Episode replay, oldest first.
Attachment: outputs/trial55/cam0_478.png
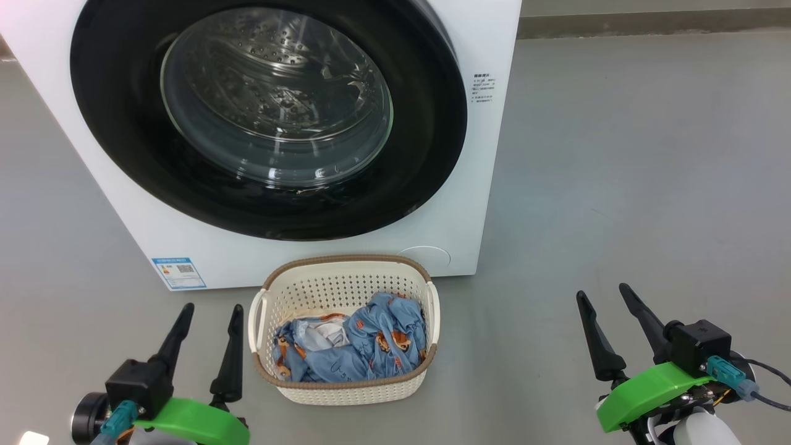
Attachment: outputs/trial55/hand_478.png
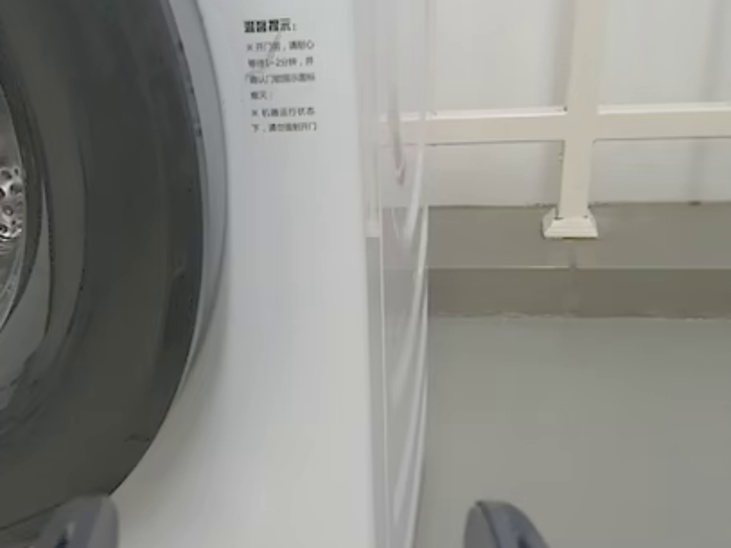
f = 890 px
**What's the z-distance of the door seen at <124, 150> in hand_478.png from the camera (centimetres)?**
34.2 centimetres

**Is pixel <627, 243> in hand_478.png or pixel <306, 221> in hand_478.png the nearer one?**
pixel <306, 221> in hand_478.png

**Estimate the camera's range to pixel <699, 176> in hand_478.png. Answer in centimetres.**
130.8 centimetres

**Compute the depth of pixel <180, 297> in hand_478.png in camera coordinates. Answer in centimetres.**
36.3 centimetres

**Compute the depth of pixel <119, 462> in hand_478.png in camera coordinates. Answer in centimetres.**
40.6 centimetres

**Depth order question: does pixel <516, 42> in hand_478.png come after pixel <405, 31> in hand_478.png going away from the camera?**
yep

